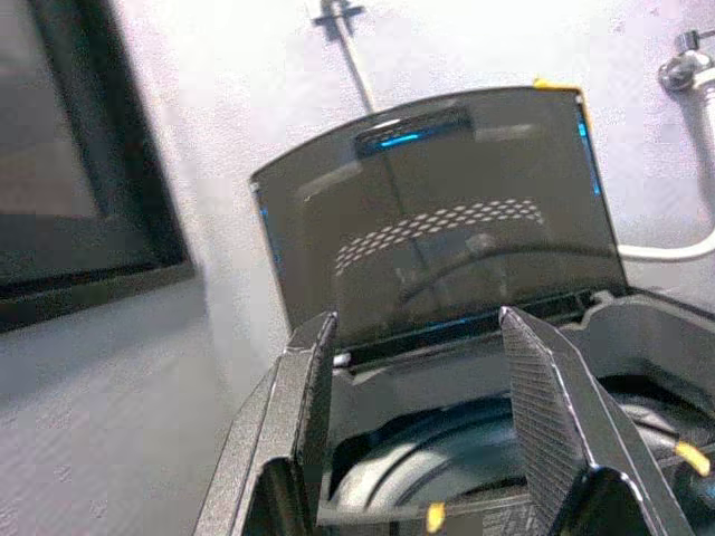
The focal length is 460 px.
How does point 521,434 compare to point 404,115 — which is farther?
point 404,115

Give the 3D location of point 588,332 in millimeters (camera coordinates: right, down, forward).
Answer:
(255, 71, 510)

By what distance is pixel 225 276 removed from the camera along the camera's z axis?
742 millimetres

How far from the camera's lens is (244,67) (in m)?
0.716

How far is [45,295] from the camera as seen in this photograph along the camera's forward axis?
0.412m

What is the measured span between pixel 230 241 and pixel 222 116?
201 mm

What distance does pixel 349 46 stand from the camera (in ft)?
2.239

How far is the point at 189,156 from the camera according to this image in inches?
28.66

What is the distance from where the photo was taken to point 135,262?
606 millimetres

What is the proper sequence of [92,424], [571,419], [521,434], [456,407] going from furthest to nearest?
[456,407] > [92,424] > [521,434] > [571,419]

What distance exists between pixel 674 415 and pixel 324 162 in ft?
1.583

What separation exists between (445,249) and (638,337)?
234mm

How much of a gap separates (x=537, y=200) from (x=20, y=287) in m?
0.555

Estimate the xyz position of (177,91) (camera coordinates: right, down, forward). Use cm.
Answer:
(-29.8, -28.7, 72.4)

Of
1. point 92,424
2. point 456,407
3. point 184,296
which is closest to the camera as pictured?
point 92,424

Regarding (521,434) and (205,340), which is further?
(205,340)

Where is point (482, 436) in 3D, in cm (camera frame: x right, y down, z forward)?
(14.5, 20.2, 54.8)

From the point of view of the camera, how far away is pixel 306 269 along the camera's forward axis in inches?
22.53

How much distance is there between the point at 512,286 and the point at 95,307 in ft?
1.565

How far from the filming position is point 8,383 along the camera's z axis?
1.138 feet

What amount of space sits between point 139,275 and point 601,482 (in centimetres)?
60.4

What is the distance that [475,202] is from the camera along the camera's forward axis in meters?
0.555
